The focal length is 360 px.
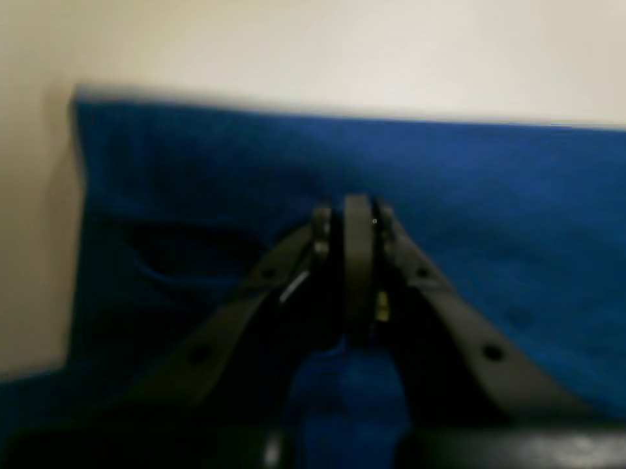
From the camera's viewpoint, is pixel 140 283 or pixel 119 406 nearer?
pixel 119 406

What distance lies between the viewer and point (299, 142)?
5.44 inches

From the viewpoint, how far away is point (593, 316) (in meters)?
0.135

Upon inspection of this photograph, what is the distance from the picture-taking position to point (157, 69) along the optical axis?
0.142 metres

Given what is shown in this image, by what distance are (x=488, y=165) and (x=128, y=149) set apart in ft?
0.458

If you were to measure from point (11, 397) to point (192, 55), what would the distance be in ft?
0.467

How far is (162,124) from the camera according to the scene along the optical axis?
0.457 feet

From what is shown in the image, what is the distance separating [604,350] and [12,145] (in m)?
0.243

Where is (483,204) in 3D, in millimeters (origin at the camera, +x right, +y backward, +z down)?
(69, -136, -12)

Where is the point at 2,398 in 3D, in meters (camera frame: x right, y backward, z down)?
(-0.111, -0.137, 0.059)

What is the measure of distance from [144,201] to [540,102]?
0.163m

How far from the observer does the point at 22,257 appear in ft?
0.457

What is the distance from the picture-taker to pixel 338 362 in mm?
124

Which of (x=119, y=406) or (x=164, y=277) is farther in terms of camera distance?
(x=164, y=277)

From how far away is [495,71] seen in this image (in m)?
0.140

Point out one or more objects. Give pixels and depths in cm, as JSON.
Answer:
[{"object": "t-shirt", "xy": [544, 228], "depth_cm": 13.5}]

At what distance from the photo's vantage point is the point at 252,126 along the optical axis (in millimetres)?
138
